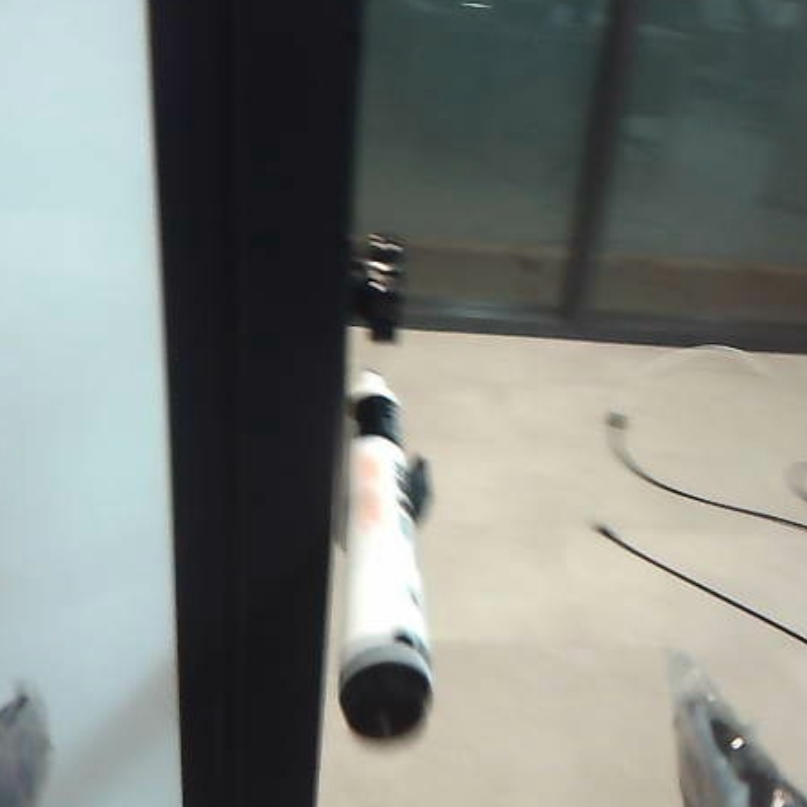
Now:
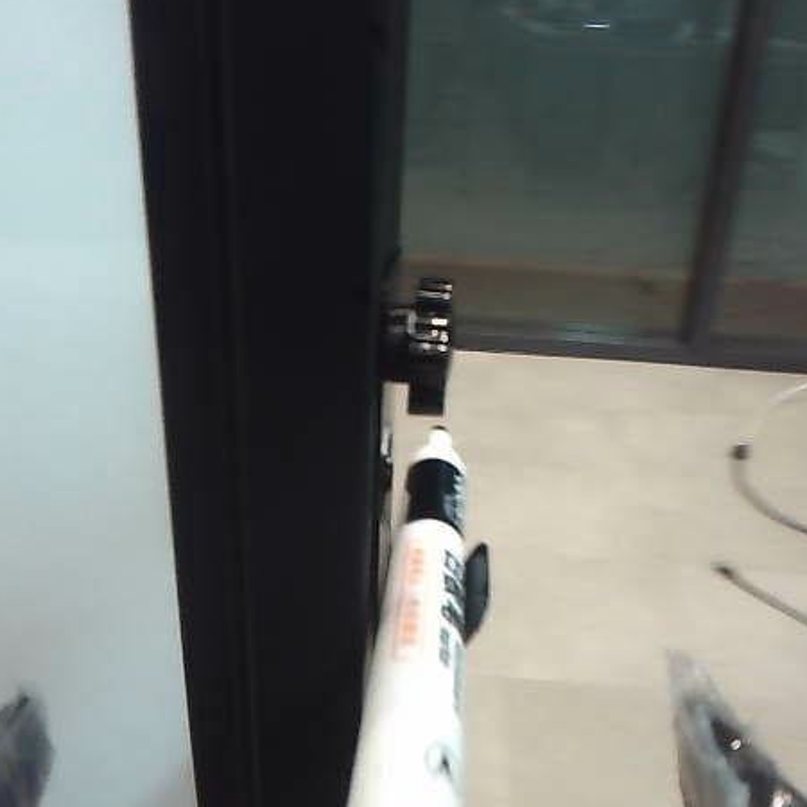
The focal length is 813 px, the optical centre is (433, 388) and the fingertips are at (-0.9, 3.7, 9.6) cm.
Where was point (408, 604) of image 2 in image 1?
[368, 495]
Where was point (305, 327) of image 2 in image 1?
[291, 268]
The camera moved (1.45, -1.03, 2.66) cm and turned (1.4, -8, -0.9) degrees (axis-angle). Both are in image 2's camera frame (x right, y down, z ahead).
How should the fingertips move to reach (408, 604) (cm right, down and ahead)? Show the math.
In image 1: (368, 495)
Lens distortion: small
Corrected for the turn = (368, 495) rotated by (-1.4, 8, 0.9) degrees = (480, 515)
Disparity in y = 515 − 604 = -89 px
Pixels from centre = 515 − 388 = 127 px
Depth = (focal length × move down − pixels from centre × move ahead) / disparity = (813 × (-1.03) − 127 × 2.66) / (-89) = (-837.39 − 337.82) / (-89) = -1175.21 / (-89) = 13.2 cm
Right of the camera = (x − centre x) × depth / focal length = (408 − 433) × 13.2 / 813 = -0.4 cm
Down from the camera = (y − centre y) × depth / focal length = (604 − 388) × 13.2 / 813 = 3.5 cm
From the fingertips = (right, down, depth) − fingertips = (-0.4, 3.5, 13.2) − (-0.9, 3.7, 9.6) = (0.5, -0.2, 3.6) cm
Between the fingers? no
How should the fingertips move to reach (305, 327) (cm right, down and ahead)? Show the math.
In image 1: (291, 268)
Lens distortion: small
Corrected for the turn = (291, 268) rotated by (-1.4, 8, 0.9) degrees = (408, 289)
Disparity in x = 408 − 305 = 103 px
Pixels from centre = 408 − 433 = -25 px
Depth = (focal length × move right − pixels from centre × move ahead) / disparity = (813 × 1.45 − (-25) × 2.66) / 103 = (1178.85 − (-66.5)) / 103 = 1245.35 / 103 = 12.1 cm
Right of the camera = (x − centre x) × depth / focal length = (305 − 433) × 12.1 / 813 = -1.9 cm
Down from the camera = (y − centre y) × depth / focal length = (327 − 388) × 12.1 / 813 = -0.9 cm
From the fingertips = (right, down, depth) − fingertips = (-1.9, -0.9, 12.1) − (-0.9, 3.7, 9.6) = (-1.0, -4.6, 2.5) cm
Between the fingers? no
